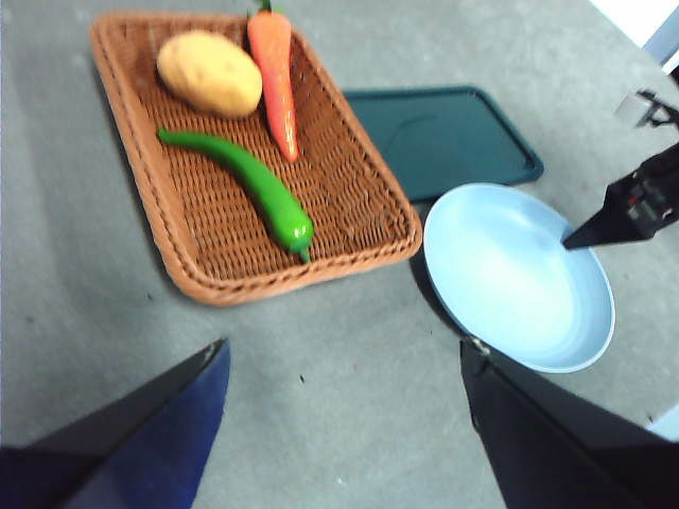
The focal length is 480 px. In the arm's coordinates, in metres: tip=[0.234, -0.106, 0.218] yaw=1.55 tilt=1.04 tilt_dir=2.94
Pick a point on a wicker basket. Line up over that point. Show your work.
Wicker basket: pixel (350, 217)
Going straight down, the gripper lands at: (245, 501)
Offset right in the image: about 0.058 m
Offset up in the image: about 0.219 m
Image right, in the arm's axes = (cos(yaw), sin(yaw)) = (cos(1.55), sin(1.55)) = (0.021, 1.000)
Image up, in the arm's axes = (-sin(yaw), cos(yaw)) = (-1.000, 0.021)
Move = offset right * image right + offset up * image up = 0.058 * (0.021, 1.000) + 0.219 * (-1.000, 0.021) = (-0.218, 0.063) m
Goal = tip + move = (0.234, -0.106) + (-0.218, 0.063) = (0.016, -0.043) m
Length of the move = sqrt((-0.218)^2 + 0.063^2) = 0.227 m
Lined up before the move (within 0.02 m)? 0.227 >= 0.02, so no
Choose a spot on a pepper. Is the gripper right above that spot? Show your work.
Pepper: pixel (267, 194)
Going straight down, the gripper lands at: (245, 501)
Offset right in the image: about -0.015 m (measured parallel to the ground, though from here the point appears right of the landing spot)
Offset up in the image: about 0.209 m
Image right, in the arm's axes = (cos(yaw), sin(yaw)) = (cos(1.55), sin(1.55)) = (0.021, 1.000)
Image up, in the arm's axes = (-sin(yaw), cos(yaw)) = (-1.000, 0.021)
Move = offset right * image right + offset up * image up = -0.015 * (0.021, 1.000) + 0.209 * (-1.000, 0.021) = (-0.209, -0.011) m
Goal = tip + move = (0.234, -0.106) + (-0.209, -0.011) = (0.025, -0.117) m
Length of the move = sqrt((-0.209)^2 + (-0.011)^2) = 0.209 m
Lined up (within 0.02 m)? 0.209 >= 0.02, so no
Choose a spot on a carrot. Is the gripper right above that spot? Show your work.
Carrot: pixel (275, 80)
Going straight down, the gripper lands at: (245, 501)
Offset right in the image: about -0.024 m (measured parallel to the ground, though from here the point appears right of the landing spot)
Offset up in the image: about 0.332 m
Image right, in the arm's axes = (cos(yaw), sin(yaw)) = (cos(1.55), sin(1.55)) = (0.021, 1.000)
Image up, in the arm's axes = (-sin(yaw), cos(yaw)) = (-1.000, 0.021)
Move = offset right * image right + offset up * image up = -0.024 * (0.021, 1.000) + 0.332 * (-1.000, 0.021) = (-0.333, -0.017) m
Goal = tip + move = (0.234, -0.106) + (-0.333, -0.017) = (-0.099, -0.123) m
Length of the move = sqrt((-0.333)^2 + (-0.017)^2) = 0.333 m
Lined up (within 0.02 m)? 0.333 >= 0.02, so no
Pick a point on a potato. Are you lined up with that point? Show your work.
Potato: pixel (209, 73)
Going straight down, the gripper lands at: (245, 501)
Offset right in the image: about -0.077 m
Offset up in the image: about 0.305 m
Image right, in the arm's axes = (cos(yaw), sin(yaw)) = (cos(1.55), sin(1.55)) = (0.021, 1.000)
Image up, in the arm's axes = (-sin(yaw), cos(yaw)) = (-1.000, 0.021)
Move = offset right * image right + offset up * image up = -0.077 * (0.021, 1.000) + 0.305 * (-1.000, 0.021) = (-0.307, -0.071) m
Goal = tip + move = (0.234, -0.106) + (-0.307, -0.071) = (-0.073, -0.177) m
Length of the move = sqrt((-0.307)^2 + (-0.071)^2) = 0.315 m
Lined up (within 0.02 m)? 0.315 >= 0.02, so no
